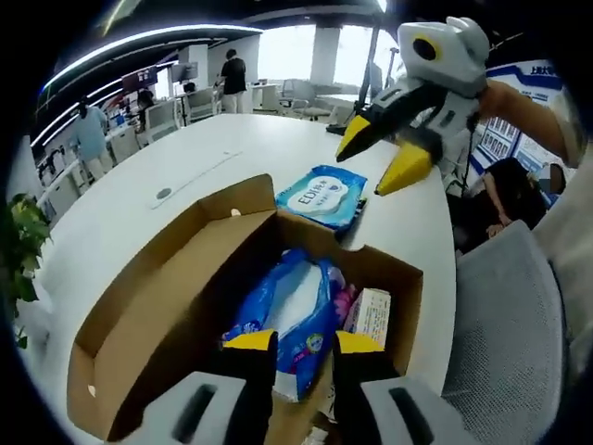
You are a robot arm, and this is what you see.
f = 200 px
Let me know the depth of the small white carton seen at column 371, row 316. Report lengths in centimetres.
14.7 cm

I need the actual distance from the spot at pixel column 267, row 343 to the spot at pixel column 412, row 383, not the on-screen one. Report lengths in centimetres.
7.1 cm

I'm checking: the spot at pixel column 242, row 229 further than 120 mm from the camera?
Yes

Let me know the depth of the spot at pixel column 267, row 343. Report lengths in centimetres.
8.8 cm

